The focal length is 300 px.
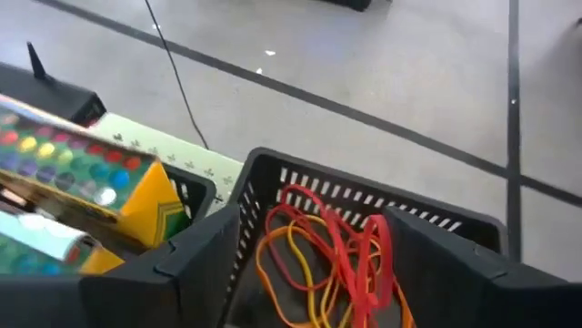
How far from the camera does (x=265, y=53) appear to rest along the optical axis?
1.73 metres

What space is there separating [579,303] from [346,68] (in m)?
1.81

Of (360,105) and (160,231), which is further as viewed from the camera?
(360,105)

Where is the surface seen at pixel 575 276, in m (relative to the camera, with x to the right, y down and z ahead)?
(1.200, 0.465, 1.221)

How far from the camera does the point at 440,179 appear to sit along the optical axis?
1397mm

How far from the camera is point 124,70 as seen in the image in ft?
5.18

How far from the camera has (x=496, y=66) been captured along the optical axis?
1.87 m

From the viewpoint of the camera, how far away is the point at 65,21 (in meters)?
1.73

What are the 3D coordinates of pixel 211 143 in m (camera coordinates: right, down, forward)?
(-0.365, -0.103, 1.384)

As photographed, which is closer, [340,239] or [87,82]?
[340,239]

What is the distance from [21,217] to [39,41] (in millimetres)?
2137

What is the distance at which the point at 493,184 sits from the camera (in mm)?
1410

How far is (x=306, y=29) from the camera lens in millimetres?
1875

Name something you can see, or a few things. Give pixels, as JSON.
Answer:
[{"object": "bands", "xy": [329, 255]}]

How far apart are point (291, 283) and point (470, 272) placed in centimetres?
14.0

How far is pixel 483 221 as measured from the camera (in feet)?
0.55

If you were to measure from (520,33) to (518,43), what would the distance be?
0.14 meters

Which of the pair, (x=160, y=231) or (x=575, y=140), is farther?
(x=575, y=140)
